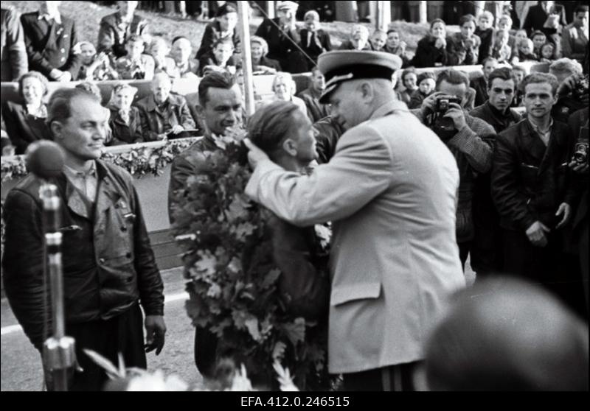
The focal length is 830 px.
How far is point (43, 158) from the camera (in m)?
2.22
